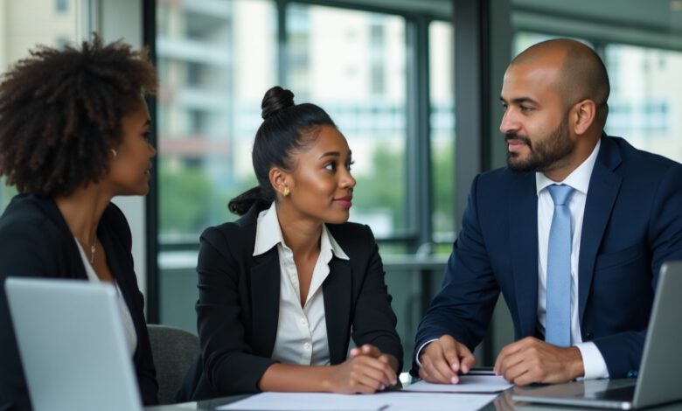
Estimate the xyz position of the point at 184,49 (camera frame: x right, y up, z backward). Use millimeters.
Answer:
(-1150, 1144, -6969)

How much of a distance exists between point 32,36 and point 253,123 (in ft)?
11.3

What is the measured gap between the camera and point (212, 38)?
7.20m

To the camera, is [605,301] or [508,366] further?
[605,301]

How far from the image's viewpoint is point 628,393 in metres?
1.82

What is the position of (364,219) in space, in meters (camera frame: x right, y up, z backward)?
(0.20, -0.12, -8.16)

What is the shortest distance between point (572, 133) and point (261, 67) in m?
5.02

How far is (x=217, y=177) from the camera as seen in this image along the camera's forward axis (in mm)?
7160

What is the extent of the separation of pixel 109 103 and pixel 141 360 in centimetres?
62

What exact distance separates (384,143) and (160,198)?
2229mm

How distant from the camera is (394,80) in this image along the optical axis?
8164 mm

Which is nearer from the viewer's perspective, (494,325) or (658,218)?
(658,218)

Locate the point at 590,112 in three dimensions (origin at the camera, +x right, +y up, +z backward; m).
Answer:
(0.68, 0.25, -2.58)

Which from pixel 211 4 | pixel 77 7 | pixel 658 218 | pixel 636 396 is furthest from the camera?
pixel 211 4

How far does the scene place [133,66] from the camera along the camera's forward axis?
2.12 meters

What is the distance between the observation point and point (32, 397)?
1.68 meters

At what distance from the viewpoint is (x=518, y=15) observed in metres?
4.36

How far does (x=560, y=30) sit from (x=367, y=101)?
12.6 feet

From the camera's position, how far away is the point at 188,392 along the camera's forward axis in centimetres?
244

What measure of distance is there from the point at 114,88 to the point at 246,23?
17.6 ft

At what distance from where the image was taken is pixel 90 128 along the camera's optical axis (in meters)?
2.01

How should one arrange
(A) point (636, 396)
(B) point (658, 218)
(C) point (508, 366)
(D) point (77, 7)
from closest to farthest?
(A) point (636, 396) → (C) point (508, 366) → (B) point (658, 218) → (D) point (77, 7)

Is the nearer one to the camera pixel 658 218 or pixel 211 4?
pixel 658 218
